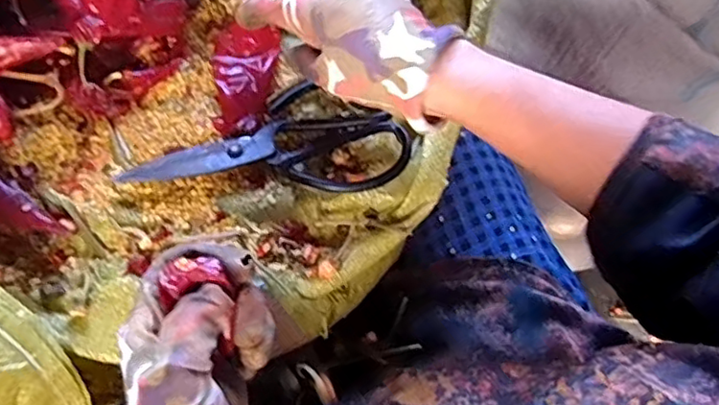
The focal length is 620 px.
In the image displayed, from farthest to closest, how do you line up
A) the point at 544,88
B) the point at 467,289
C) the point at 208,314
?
the point at 467,289 > the point at 544,88 > the point at 208,314

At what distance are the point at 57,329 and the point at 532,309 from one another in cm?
33.1

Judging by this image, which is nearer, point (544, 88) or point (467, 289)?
point (544, 88)

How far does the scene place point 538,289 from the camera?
1.591 ft

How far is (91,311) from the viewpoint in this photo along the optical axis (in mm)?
394

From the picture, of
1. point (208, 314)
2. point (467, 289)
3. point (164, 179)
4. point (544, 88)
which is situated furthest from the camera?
point (467, 289)

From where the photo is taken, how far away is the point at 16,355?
36.3 centimetres

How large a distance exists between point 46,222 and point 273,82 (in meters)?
0.18

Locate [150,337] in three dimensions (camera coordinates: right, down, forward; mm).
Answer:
(-99, 64, 295)

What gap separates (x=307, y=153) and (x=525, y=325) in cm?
20.6

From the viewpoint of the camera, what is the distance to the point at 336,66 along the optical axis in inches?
15.10

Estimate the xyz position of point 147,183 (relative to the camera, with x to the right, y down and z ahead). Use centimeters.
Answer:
(-14.3, -1.3, 42.0)

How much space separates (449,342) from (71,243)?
10.74 inches

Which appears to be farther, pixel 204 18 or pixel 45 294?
pixel 204 18

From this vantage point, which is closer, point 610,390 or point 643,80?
point 610,390

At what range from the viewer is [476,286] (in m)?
0.48

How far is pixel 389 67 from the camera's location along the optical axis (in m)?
0.37

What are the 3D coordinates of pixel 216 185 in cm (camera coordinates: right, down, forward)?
(-9.7, -1.1, 42.4)

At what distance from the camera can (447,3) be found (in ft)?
1.61

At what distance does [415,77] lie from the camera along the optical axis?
0.36m

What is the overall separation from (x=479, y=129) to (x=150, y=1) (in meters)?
0.25

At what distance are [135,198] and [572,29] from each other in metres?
0.39

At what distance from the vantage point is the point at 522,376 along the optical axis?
1.285ft
